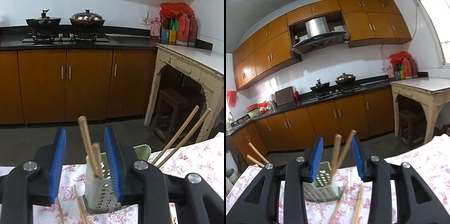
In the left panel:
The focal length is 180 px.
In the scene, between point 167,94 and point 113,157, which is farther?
point 167,94

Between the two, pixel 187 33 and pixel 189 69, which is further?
pixel 187 33

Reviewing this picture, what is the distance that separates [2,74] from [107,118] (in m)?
1.036

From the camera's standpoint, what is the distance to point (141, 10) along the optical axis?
5.943 ft

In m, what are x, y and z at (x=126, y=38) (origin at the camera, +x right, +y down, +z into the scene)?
(0.164, -0.733, 1.702)

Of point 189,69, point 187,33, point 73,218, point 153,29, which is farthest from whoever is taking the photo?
point 153,29

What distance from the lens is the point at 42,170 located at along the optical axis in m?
0.081

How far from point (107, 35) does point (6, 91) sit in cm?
113.7

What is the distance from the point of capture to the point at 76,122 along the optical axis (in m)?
1.663

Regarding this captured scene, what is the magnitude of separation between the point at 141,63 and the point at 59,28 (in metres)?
0.833

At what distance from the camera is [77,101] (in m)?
1.528

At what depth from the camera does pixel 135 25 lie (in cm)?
188.3

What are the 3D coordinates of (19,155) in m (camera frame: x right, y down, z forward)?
(-0.686, 0.356, 1.210)

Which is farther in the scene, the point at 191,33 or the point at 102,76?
the point at 191,33

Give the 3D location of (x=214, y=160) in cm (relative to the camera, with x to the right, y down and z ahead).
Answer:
(36.7, 17.9, 54.4)

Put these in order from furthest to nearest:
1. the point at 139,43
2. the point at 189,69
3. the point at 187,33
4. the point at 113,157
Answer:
1. the point at 187,33
2. the point at 139,43
3. the point at 189,69
4. the point at 113,157

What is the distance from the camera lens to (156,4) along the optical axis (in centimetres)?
182.0

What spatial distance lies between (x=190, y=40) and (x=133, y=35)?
0.684 m

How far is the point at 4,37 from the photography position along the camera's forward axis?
132.3 centimetres

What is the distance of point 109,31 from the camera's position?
5.976ft

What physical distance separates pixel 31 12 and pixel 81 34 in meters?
0.614

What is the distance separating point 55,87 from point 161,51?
93.1cm

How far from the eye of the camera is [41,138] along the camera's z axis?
142.5cm
